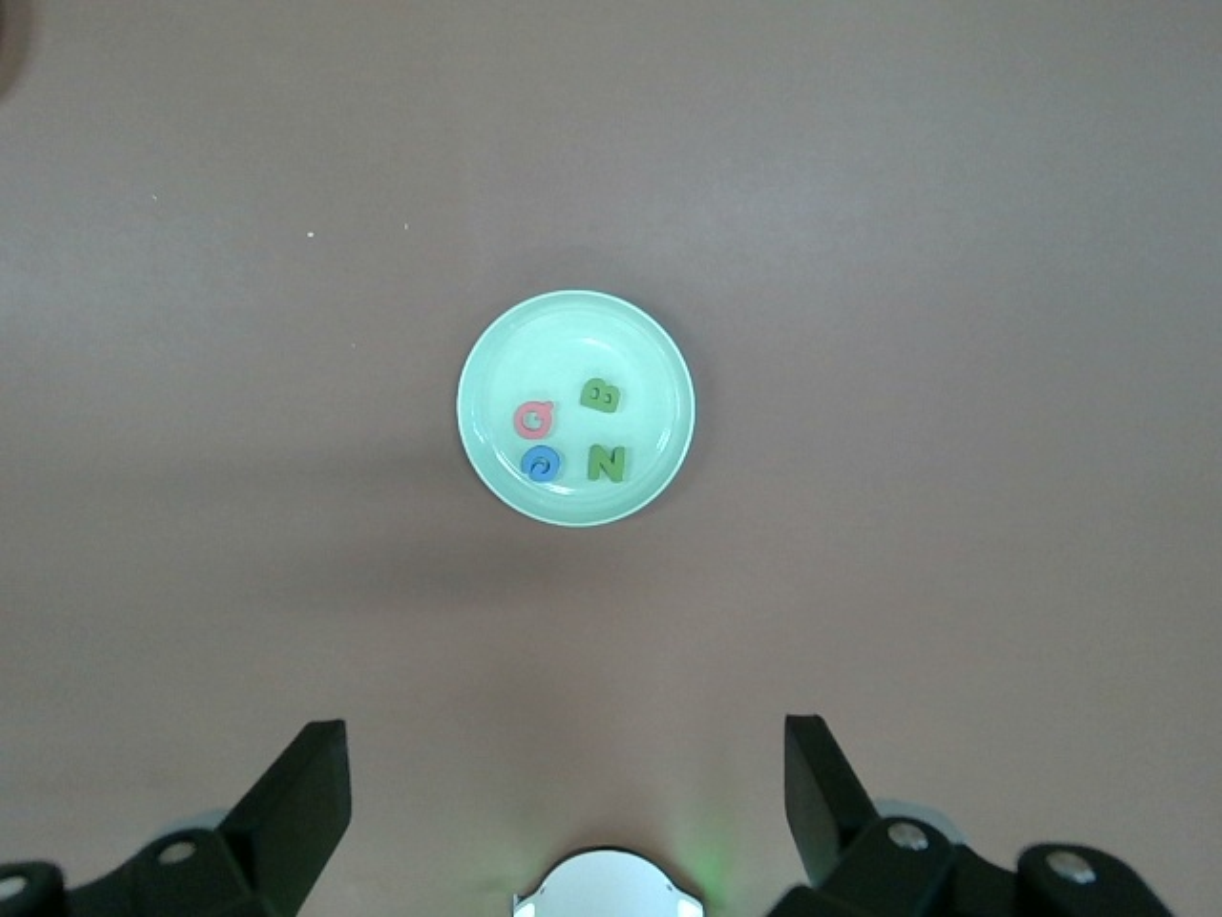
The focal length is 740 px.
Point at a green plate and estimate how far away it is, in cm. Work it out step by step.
Position in the image: (575, 386)
Endpoints: (492, 325), (659, 492)
Size in the image = √((659 − 492)² + (492 − 325)²) = 236 px
Real size ≈ 19.7 cm
Distance = focal length × real size ÷ size in the image = 740 × 19.7 ÷ 236 = 61.8 cm
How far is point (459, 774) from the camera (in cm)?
71.1
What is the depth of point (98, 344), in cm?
63.8
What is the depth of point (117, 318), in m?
0.633
